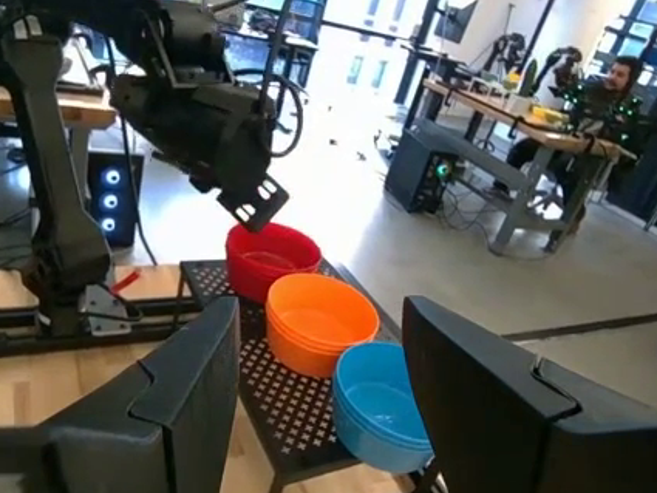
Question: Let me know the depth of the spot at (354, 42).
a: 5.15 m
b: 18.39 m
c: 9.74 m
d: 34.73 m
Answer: a

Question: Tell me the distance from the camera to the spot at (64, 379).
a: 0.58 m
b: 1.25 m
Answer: a

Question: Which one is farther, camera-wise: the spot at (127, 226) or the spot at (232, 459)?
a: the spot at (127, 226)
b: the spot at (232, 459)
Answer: a

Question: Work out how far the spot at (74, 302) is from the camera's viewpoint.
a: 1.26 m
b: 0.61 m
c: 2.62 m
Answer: b

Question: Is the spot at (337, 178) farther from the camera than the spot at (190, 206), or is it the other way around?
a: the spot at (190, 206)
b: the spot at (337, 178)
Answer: b

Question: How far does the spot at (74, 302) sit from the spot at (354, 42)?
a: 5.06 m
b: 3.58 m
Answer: a

